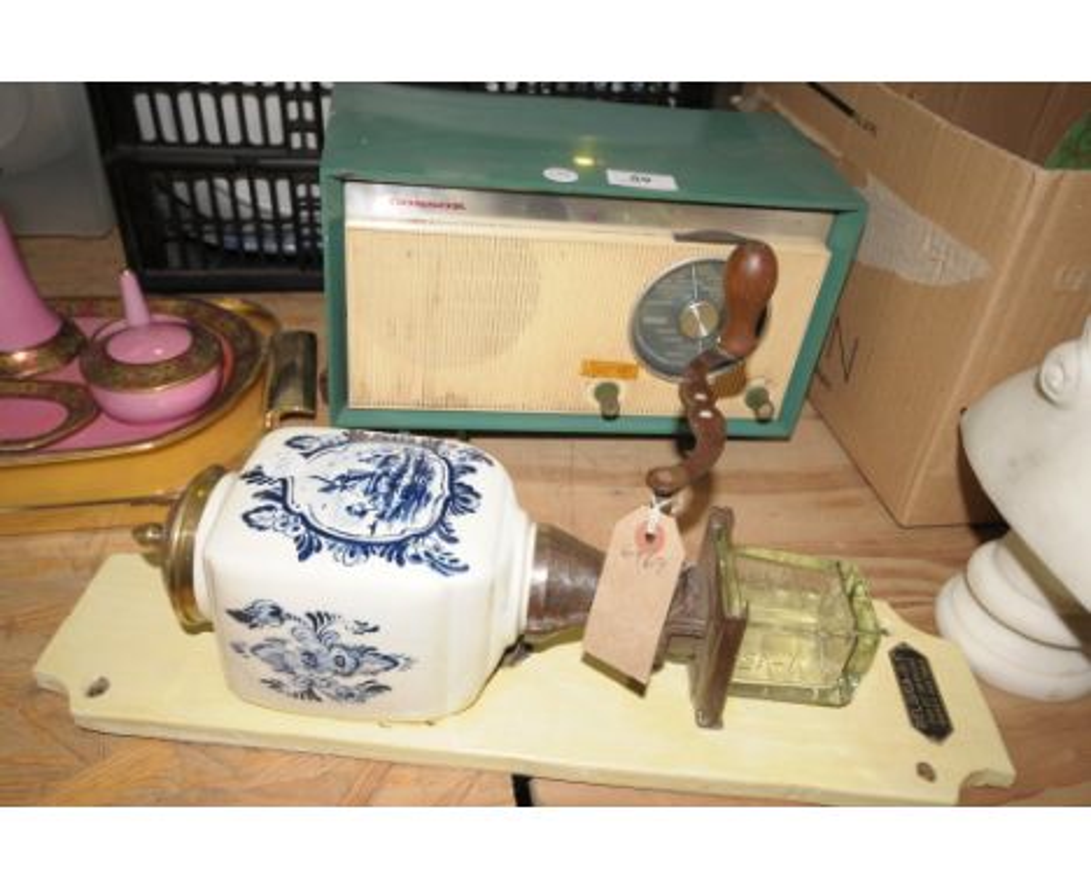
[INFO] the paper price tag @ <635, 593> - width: 34 mm
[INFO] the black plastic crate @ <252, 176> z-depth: 814 mm
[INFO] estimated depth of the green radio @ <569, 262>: 674 mm
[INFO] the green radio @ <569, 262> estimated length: 295 mm
